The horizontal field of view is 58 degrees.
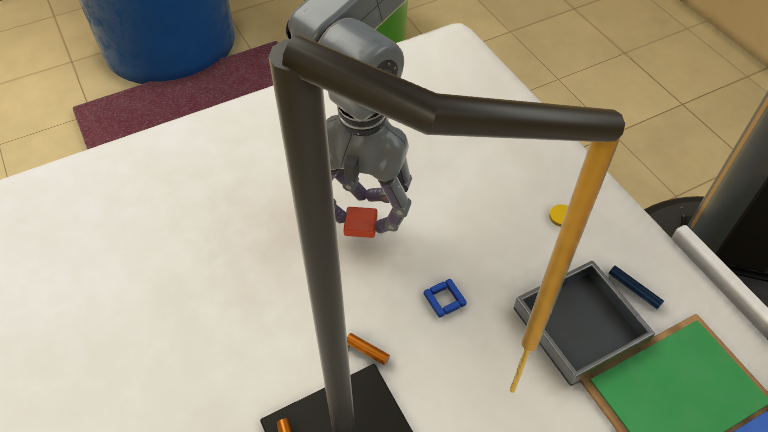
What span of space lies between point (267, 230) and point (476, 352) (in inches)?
13.99

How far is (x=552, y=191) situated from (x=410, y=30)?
1672 millimetres

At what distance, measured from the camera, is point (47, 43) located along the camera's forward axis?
255.1cm

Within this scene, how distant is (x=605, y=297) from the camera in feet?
3.108

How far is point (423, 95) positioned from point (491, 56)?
3.254 ft

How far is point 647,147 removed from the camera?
2.235 m

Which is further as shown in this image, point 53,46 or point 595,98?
point 53,46

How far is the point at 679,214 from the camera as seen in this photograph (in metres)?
1.743

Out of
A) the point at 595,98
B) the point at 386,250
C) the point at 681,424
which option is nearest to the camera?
the point at 681,424

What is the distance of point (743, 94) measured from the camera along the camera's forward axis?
7.823 ft

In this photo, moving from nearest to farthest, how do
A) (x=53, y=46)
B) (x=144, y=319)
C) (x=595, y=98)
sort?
(x=144, y=319) → (x=595, y=98) → (x=53, y=46)

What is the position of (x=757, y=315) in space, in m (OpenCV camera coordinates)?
(0.506, 0.135, 0.932)

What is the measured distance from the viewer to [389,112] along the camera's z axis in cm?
32.6

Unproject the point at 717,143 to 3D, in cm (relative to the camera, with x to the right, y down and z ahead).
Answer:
(108.9, -23.7, 224.5)

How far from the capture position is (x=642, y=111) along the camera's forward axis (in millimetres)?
2334

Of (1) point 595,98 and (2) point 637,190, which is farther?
(1) point 595,98

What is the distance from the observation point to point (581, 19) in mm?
2635

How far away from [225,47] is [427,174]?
5.324ft

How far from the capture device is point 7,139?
7.408ft

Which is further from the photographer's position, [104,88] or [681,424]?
[104,88]

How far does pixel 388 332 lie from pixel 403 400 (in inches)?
3.81

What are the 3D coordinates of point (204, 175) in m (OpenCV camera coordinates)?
(-0.284, -0.064, 1.089)

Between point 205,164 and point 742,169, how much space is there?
106.9 centimetres
